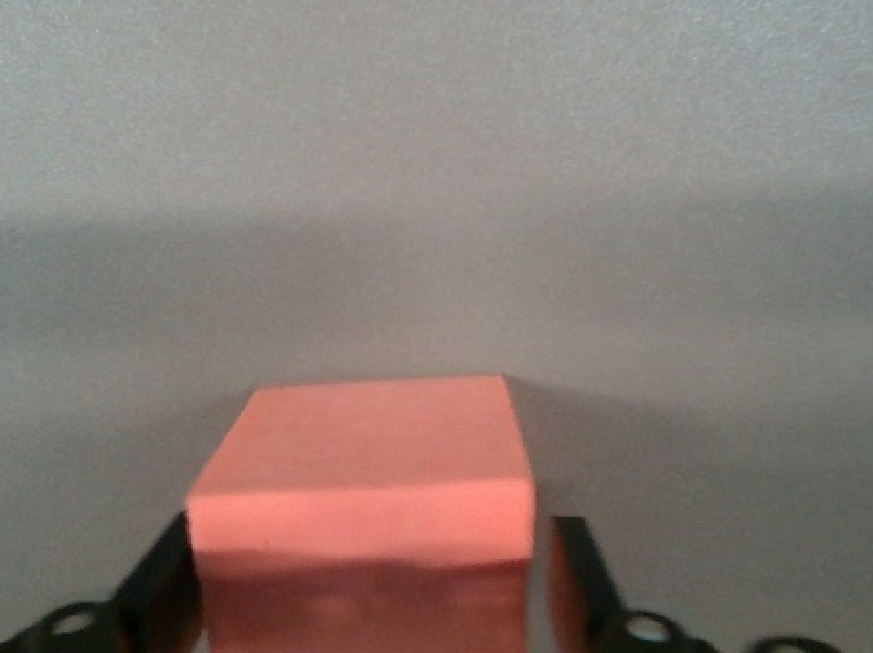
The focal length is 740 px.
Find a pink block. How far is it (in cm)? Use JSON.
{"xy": [360, 512], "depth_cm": 12.4}
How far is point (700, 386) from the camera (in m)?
0.181
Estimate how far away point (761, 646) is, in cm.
10.6
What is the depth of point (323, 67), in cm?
17.0
